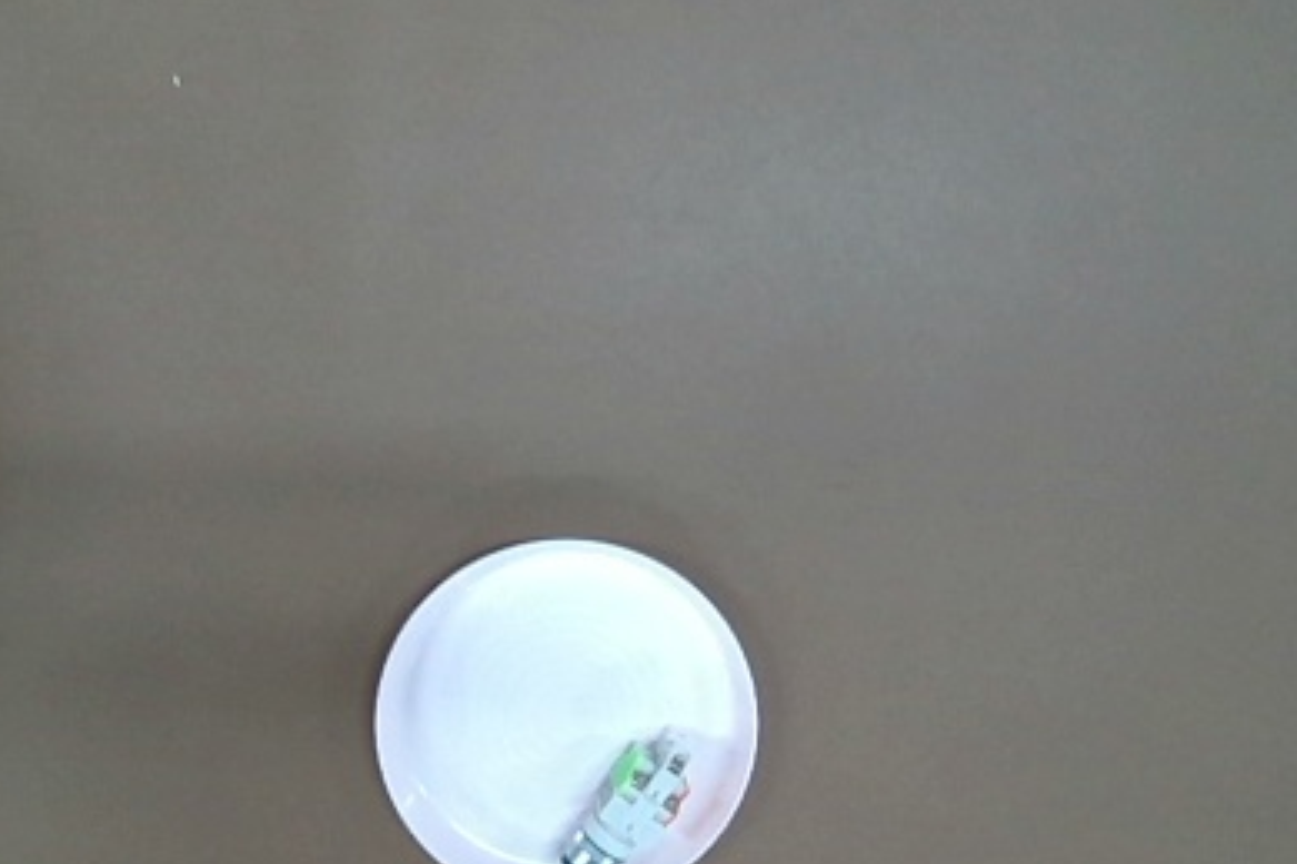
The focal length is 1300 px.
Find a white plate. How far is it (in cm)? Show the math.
Location: (551, 652)
Edges: (378, 725), (755, 725)
Size in pixels = 755 − 378 = 377 px
Actual size ≈ 18.3 cm
Depth = focal length × actual size ÷ size in pixels = 1300 × 18.3 ÷ 377 = 63.1 cm
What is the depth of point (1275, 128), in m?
0.597
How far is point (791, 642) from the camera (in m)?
0.630
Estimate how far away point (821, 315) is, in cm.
61.0
